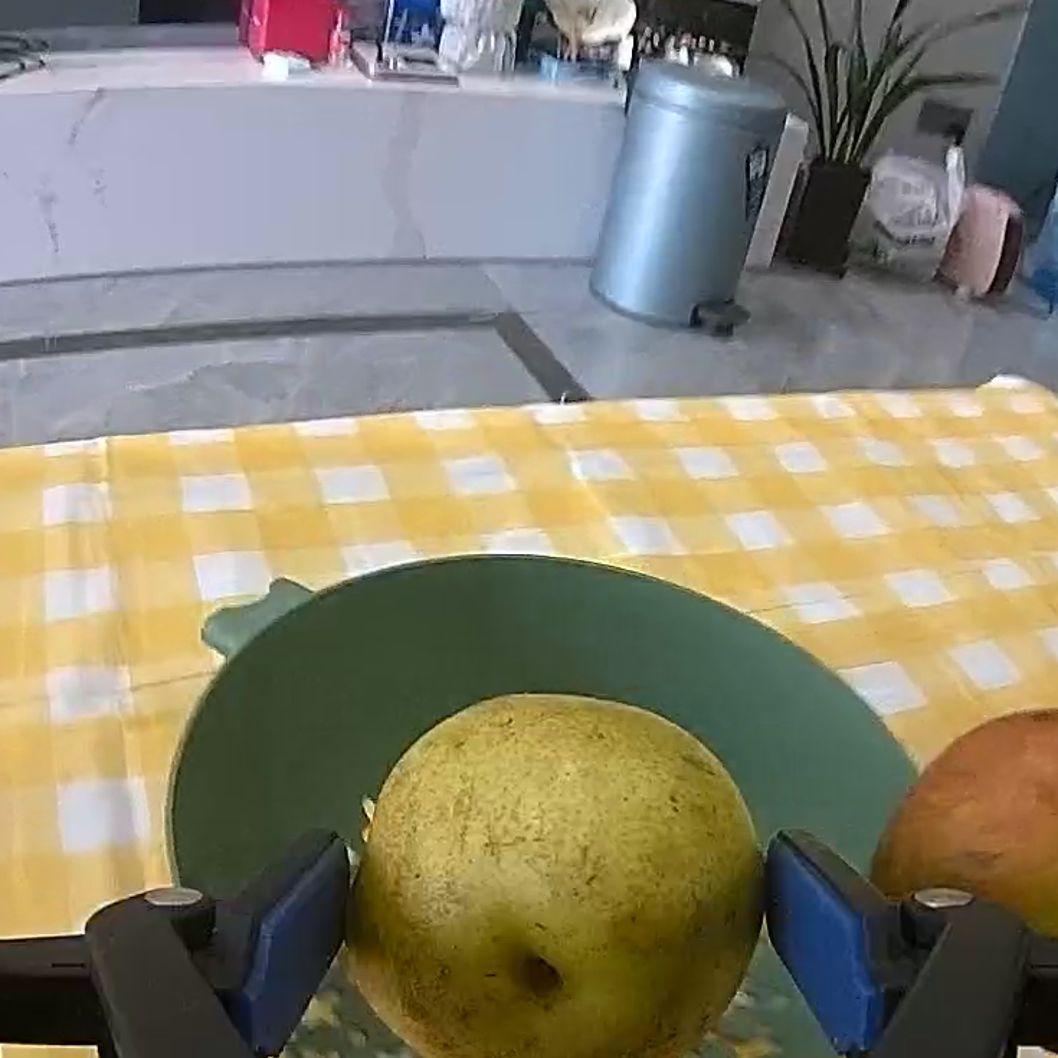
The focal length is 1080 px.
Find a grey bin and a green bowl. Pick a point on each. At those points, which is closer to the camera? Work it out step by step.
Grey bin: pixel (701, 136), depth ≈ 150.0 cm
Green bowl: pixel (333, 681), depth ≈ 29.9 cm
Compare the depths: 29.9 < 150.0
Closer to the camera: green bowl
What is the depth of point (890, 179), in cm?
205.0
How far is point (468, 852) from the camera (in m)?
0.130
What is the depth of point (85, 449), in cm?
46.5
